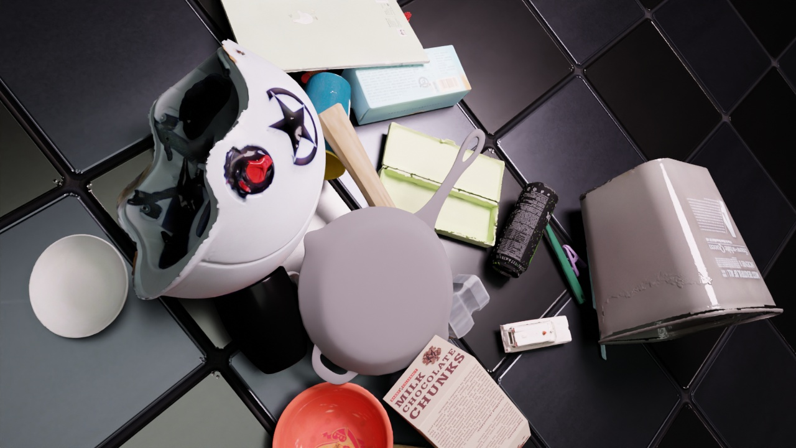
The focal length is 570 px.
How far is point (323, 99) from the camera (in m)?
0.688
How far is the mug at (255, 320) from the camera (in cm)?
64.4
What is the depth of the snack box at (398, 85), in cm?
80.4
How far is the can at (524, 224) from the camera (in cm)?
80.7
